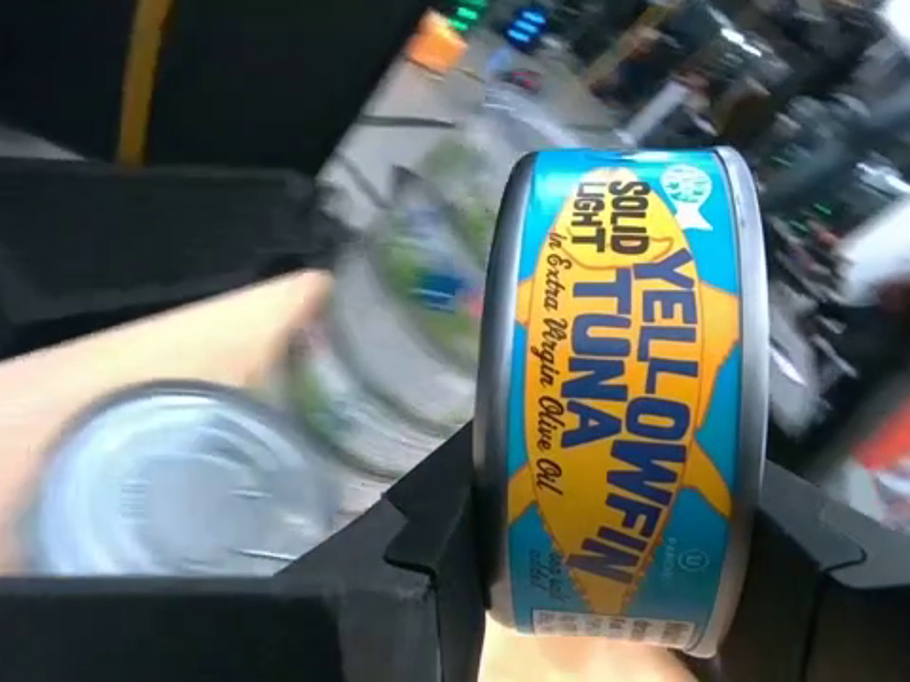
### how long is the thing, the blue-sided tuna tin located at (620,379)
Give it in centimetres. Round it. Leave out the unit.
7

